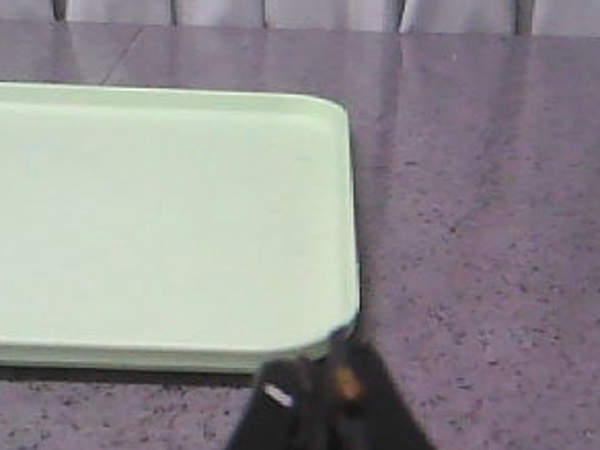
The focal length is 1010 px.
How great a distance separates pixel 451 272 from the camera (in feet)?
1.270

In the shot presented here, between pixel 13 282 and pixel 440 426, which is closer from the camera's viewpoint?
pixel 440 426

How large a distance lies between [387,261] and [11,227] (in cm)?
15.2

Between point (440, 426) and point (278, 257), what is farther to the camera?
point (278, 257)

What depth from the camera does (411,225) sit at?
1.398 feet

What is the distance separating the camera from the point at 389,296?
36.9cm

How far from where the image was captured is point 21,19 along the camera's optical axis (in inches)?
29.82

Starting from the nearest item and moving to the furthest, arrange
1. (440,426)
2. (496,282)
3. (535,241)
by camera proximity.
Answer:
(440,426), (496,282), (535,241)

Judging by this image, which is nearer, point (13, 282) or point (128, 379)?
point (128, 379)

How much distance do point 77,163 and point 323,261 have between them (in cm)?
15.0

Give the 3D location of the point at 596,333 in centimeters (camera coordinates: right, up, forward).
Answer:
(10.1, -3.7, 34.8)

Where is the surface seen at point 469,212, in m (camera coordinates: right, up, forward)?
(0.074, 0.005, 0.441)

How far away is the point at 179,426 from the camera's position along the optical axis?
0.295 metres

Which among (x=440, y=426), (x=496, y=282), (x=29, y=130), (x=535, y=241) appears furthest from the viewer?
(x=29, y=130)

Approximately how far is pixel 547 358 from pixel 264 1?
47.5cm

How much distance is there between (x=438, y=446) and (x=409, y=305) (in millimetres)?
81

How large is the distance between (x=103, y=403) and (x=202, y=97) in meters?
0.270

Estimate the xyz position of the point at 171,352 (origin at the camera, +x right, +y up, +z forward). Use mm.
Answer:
(-39, -38, 310)

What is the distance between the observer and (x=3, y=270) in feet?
1.231

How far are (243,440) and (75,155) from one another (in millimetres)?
407

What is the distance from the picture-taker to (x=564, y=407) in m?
0.308

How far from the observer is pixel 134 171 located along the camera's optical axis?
1.535ft

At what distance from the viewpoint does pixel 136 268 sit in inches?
14.96
